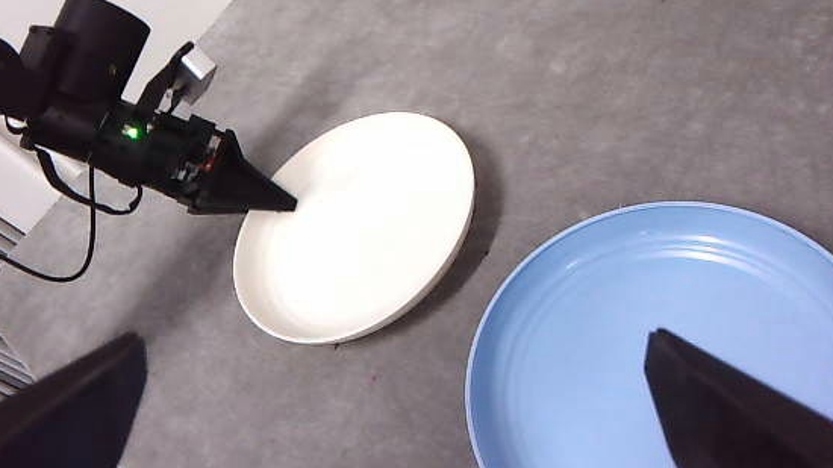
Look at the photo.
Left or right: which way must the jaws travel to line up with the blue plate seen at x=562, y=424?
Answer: Right
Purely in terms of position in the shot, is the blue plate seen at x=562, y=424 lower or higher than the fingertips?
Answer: Lower
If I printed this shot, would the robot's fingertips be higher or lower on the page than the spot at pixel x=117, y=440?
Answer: Higher
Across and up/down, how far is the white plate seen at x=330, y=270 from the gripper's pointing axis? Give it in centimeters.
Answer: Left 4.7 centimeters; down 16.3 centimeters
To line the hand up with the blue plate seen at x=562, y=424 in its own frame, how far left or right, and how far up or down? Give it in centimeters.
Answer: Right 8.7 centimeters; down 17.3 centimeters
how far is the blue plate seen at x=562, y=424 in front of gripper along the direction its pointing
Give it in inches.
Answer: Approx. 7.3 inches
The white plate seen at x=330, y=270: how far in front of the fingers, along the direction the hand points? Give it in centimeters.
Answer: Approx. 33.7 centimeters
